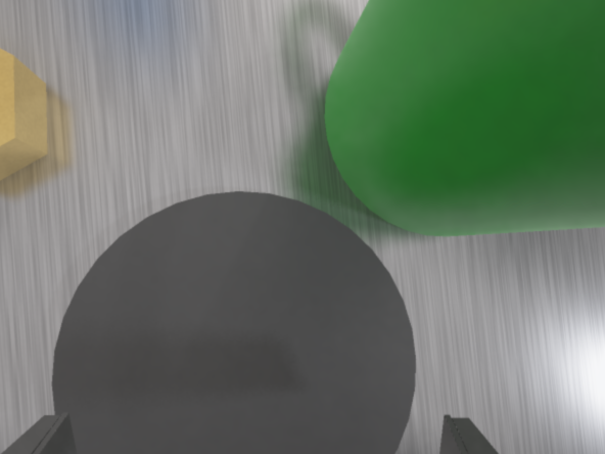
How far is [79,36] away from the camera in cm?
11.5

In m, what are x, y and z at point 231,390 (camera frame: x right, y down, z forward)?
(-0.018, 0.042, 0.112)

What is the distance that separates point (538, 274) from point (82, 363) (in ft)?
0.42

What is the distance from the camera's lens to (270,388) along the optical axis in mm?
114

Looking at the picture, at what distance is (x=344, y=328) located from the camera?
118 millimetres

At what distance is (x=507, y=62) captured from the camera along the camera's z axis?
0.05 m

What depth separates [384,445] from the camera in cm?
11.8

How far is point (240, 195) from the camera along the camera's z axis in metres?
0.12

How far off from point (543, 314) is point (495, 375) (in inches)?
0.91

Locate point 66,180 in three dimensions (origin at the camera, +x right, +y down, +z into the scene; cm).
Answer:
(-6.1, -1.2, 11.3)

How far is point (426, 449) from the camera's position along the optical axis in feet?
0.41

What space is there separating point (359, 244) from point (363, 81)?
0.05 metres

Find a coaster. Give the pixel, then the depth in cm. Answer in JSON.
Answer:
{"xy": [236, 346], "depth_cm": 11.3}

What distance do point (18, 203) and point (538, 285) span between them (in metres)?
0.14

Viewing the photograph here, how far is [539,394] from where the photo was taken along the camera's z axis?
0.424 feet
